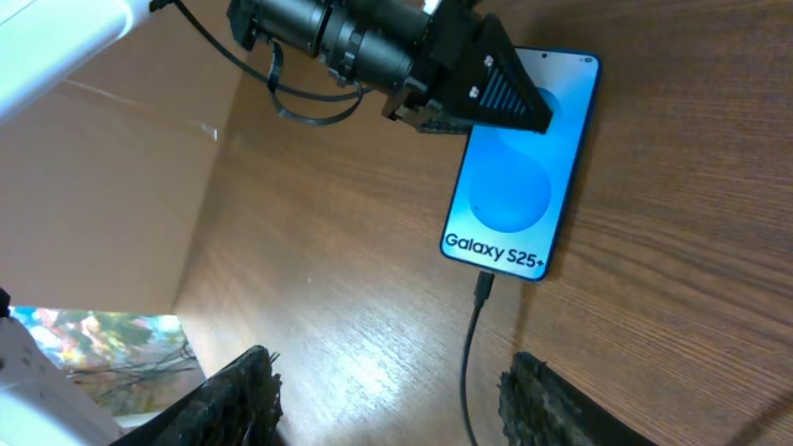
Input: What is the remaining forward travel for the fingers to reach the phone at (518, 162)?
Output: ~7.9 in.
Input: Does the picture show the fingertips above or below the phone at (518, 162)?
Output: Below.
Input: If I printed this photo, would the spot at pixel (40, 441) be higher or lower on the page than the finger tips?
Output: Lower.
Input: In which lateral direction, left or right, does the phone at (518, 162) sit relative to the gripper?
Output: Right.
